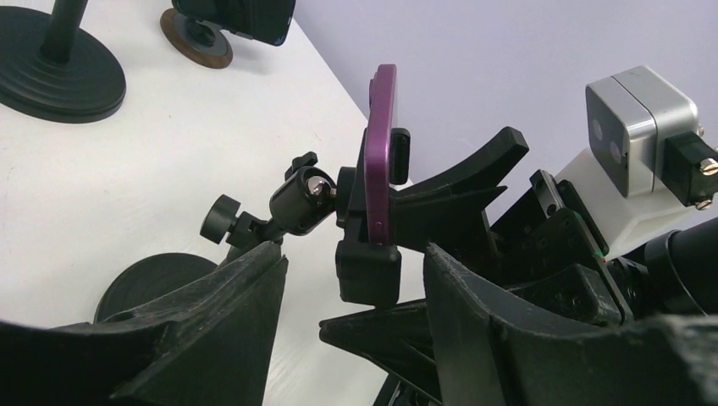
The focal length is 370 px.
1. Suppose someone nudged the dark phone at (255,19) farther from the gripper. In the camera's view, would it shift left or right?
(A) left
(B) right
(A) left
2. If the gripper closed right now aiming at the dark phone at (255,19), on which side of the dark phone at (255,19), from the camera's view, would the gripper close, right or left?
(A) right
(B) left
(A) right
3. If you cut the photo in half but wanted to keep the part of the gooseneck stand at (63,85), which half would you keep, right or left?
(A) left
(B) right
(A) left
